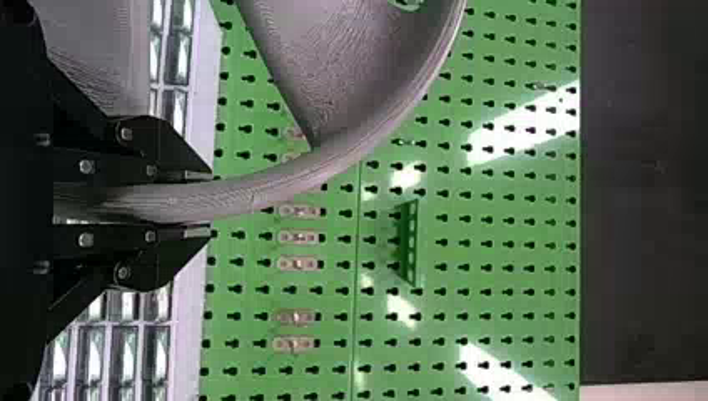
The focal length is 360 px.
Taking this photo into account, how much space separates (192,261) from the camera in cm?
57.6

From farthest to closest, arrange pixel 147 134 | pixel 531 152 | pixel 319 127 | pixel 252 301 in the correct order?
pixel 531 152 > pixel 252 301 > pixel 319 127 > pixel 147 134

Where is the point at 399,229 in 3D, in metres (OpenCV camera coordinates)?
(0.088, 0.051, 0.718)

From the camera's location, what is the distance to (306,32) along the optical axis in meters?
0.16

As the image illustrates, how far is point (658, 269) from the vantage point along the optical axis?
0.90 metres

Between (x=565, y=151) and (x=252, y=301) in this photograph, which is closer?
(x=252, y=301)

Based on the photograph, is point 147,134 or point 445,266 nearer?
point 147,134

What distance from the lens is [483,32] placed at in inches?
30.47

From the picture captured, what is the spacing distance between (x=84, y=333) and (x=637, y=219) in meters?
1.15

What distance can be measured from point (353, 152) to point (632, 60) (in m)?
1.09

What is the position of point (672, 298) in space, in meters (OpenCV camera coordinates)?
(0.796, 0.237, 0.897)

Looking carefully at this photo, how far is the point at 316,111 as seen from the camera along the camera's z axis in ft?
0.53

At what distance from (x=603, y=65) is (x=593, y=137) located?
18.7 centimetres

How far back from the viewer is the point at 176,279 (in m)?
0.50

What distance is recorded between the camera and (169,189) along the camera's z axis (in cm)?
12.2

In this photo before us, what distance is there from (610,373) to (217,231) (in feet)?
3.15

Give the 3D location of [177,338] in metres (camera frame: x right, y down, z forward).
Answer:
(-0.256, 0.194, 0.516)

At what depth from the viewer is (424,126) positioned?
74.1cm

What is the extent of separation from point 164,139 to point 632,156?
1.09m

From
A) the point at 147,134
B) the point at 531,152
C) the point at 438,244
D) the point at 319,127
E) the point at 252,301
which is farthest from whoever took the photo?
the point at 531,152

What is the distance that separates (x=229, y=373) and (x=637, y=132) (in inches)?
42.98

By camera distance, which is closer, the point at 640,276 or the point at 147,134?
the point at 147,134

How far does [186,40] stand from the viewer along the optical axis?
523mm
